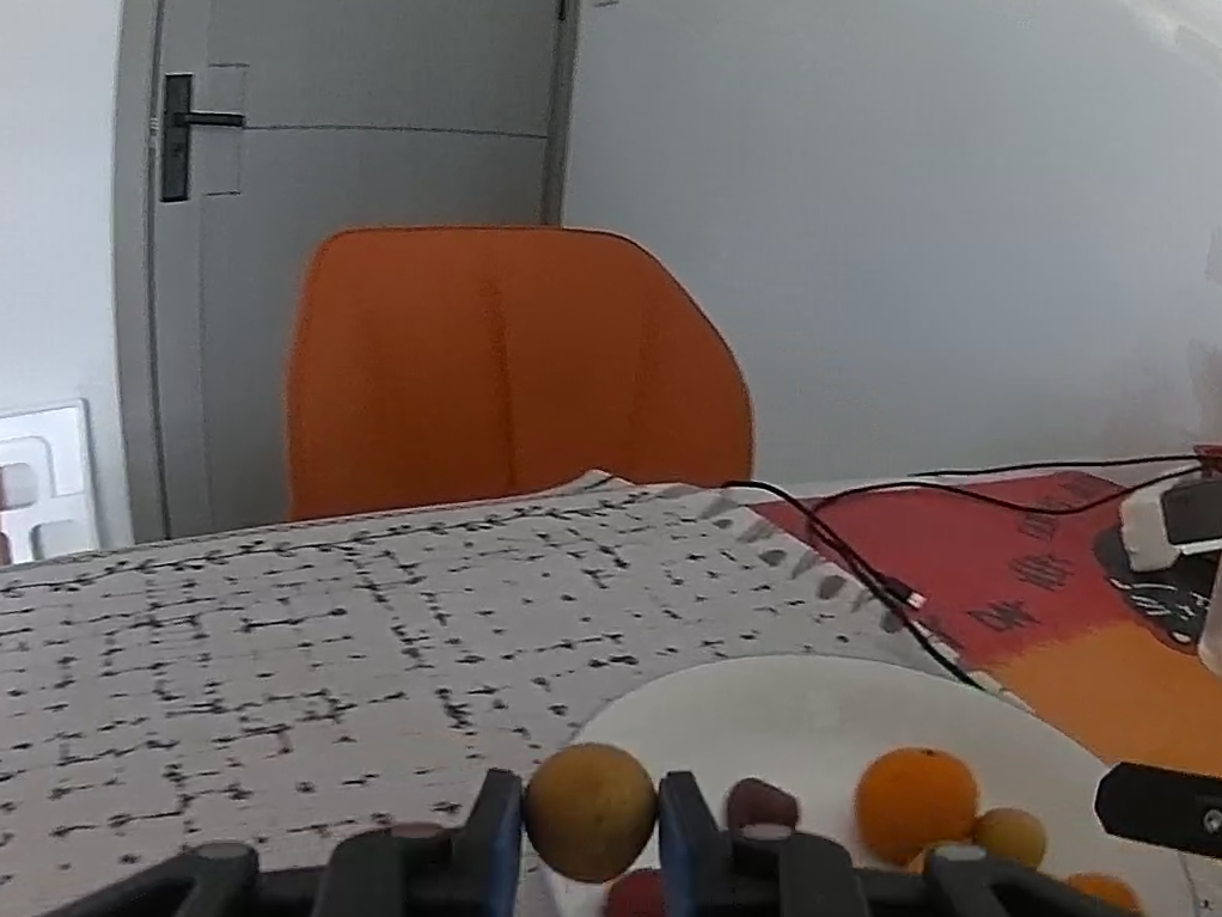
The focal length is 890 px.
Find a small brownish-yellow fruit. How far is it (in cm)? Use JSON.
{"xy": [587, 800], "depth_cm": 13.4}
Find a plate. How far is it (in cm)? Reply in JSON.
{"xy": [799, 725], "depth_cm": 31.9}
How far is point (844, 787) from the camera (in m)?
0.31
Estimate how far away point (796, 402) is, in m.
1.22
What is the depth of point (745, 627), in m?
0.43
